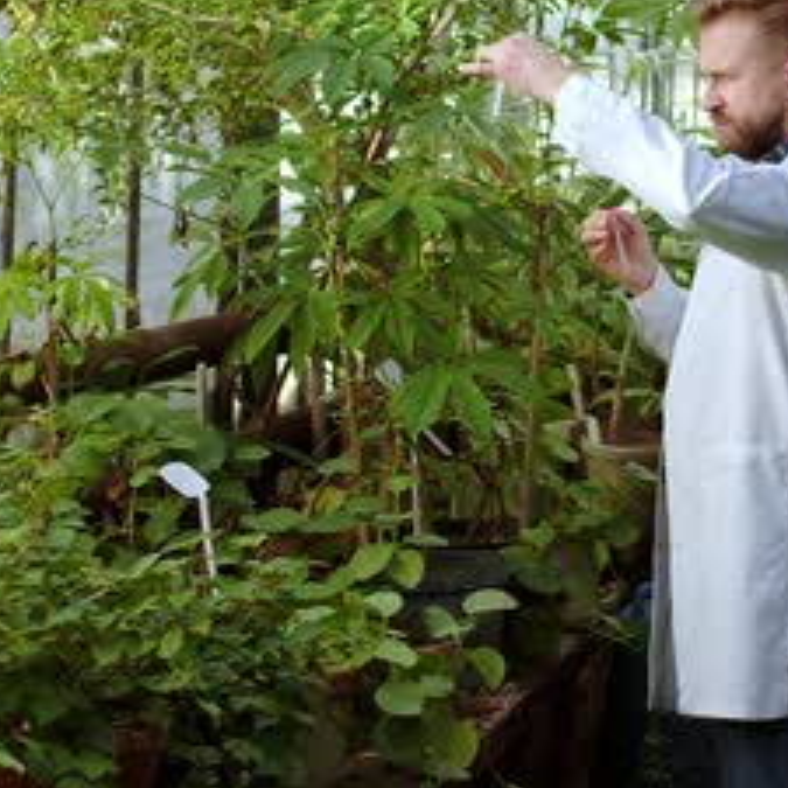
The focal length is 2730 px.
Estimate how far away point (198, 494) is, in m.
2.96
